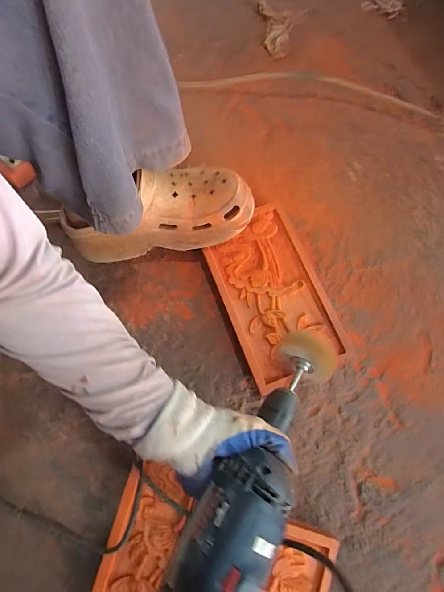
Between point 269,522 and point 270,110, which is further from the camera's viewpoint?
point 270,110

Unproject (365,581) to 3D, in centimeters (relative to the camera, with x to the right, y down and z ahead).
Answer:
(17.1, 34.1, 41.1)

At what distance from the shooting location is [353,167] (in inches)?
22.08

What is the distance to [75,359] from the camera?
0.278 meters

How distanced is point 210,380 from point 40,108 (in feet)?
1.165

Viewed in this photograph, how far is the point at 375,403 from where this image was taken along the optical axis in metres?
0.468

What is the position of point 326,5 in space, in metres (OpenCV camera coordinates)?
(0.197, -0.548, 0.649)

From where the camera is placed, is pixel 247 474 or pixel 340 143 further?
pixel 340 143

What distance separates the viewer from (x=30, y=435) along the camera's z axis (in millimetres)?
457

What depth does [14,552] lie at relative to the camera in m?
0.427

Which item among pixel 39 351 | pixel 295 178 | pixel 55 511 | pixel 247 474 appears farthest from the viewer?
pixel 295 178

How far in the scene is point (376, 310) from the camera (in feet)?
1.642

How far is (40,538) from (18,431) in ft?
0.436

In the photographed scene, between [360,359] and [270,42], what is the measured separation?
0.568 metres

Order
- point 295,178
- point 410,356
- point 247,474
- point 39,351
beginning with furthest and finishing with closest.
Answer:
point 295,178 > point 410,356 > point 247,474 > point 39,351

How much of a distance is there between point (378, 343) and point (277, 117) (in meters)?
0.406

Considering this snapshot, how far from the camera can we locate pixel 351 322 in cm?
49.5

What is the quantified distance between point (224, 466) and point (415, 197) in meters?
0.493

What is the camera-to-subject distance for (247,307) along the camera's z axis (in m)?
0.475

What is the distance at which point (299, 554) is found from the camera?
0.395m

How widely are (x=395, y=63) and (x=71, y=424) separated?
789 mm

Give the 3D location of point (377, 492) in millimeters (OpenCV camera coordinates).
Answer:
(199, 252, 441)

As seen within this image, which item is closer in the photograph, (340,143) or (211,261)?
(211,261)
